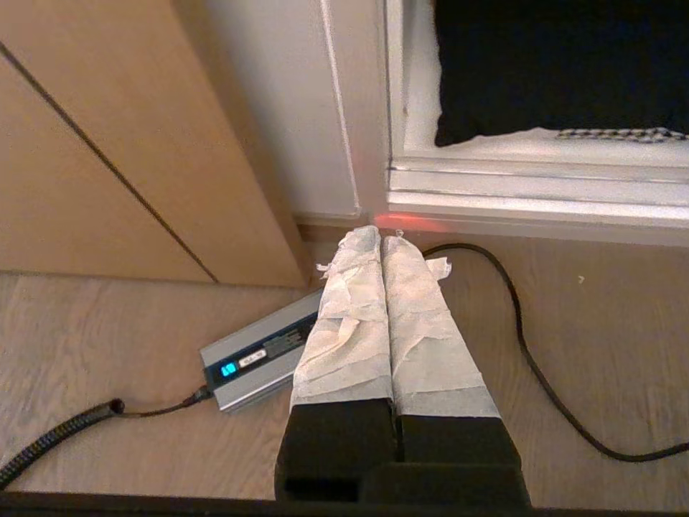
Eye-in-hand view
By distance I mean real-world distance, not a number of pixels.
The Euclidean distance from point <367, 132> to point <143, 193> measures 29.2 centimeters.
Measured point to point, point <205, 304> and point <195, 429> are 21.1 centimeters apart.
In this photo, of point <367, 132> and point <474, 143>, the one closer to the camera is point <367, 132>.
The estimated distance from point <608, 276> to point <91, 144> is 77.5 centimeters.
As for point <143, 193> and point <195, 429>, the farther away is point <195, 429>.
